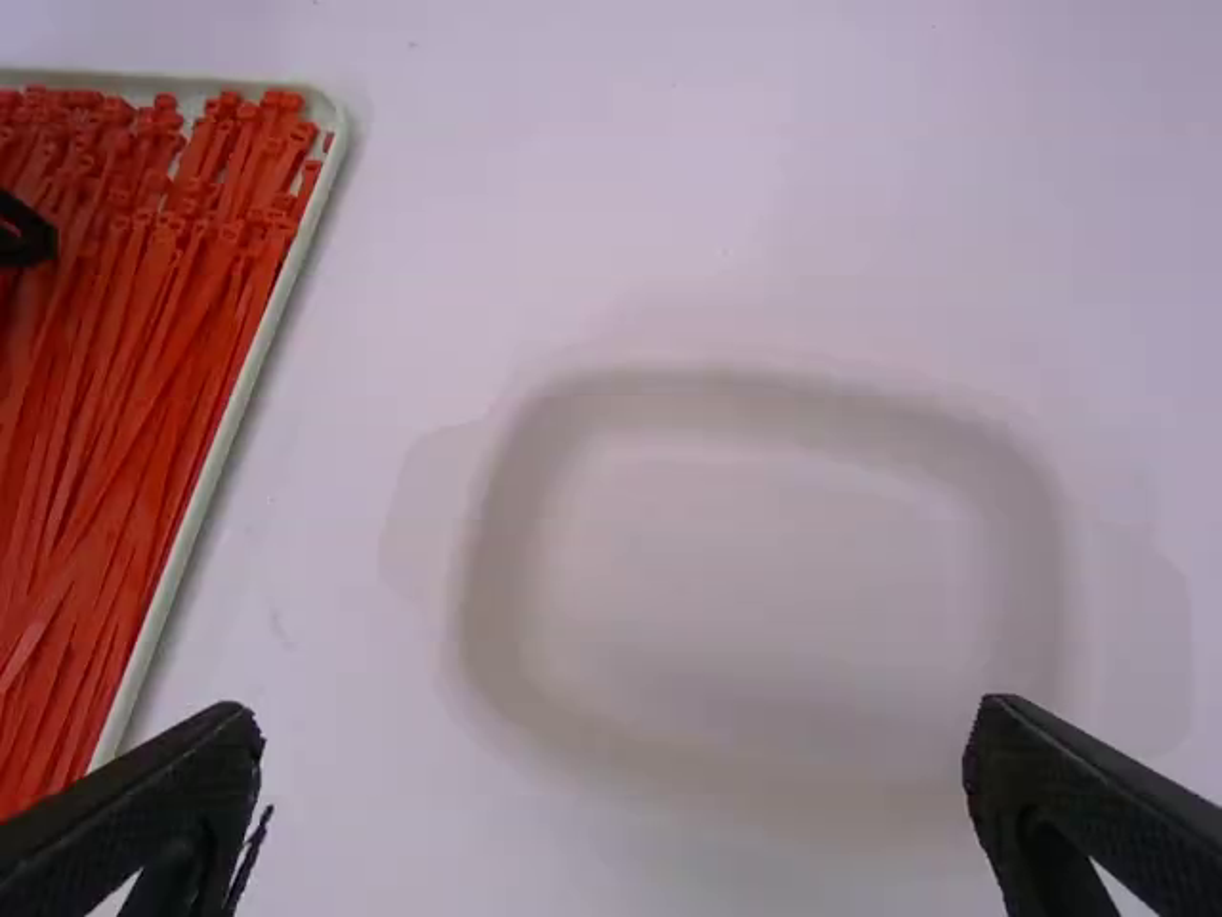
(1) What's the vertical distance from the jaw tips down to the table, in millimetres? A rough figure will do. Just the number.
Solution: 163
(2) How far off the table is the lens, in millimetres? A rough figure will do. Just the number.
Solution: 263
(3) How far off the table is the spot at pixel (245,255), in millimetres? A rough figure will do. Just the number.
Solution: 15
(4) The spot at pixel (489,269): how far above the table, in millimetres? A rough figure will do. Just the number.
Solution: 0
